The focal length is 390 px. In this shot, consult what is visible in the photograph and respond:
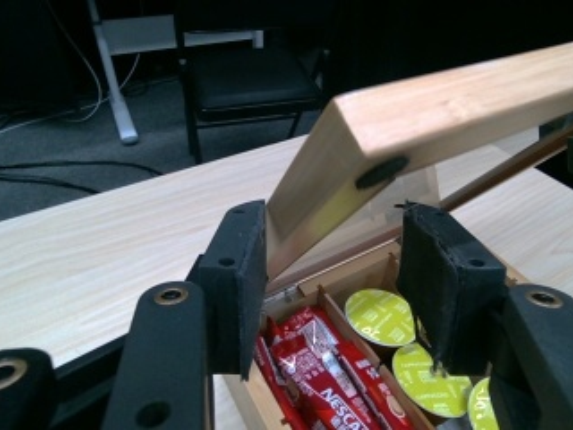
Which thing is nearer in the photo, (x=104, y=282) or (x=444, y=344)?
(x=444, y=344)

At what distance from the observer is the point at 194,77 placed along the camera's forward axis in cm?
125.3

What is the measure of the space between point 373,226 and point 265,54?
128.1cm

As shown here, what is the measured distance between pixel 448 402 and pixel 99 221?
0.388 m

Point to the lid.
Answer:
(478, 103)

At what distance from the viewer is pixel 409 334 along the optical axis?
0.258 m

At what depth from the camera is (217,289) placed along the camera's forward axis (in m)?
0.075

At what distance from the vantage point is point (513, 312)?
6.6 centimetres

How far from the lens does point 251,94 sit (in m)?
1.180

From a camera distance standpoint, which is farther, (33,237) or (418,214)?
(33,237)

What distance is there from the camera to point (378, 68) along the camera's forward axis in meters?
1.668

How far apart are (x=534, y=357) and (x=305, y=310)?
22.2 cm

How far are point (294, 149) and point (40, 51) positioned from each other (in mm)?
1419

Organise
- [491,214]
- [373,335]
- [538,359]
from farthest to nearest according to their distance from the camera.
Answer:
[491,214] > [373,335] > [538,359]

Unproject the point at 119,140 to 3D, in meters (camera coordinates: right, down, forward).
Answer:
(-0.741, -0.330, 1.752)

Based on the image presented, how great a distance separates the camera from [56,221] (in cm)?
44.0

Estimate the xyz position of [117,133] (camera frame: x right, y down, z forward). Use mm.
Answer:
(-770, -373, 1803)

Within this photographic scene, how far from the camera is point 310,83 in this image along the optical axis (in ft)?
4.093
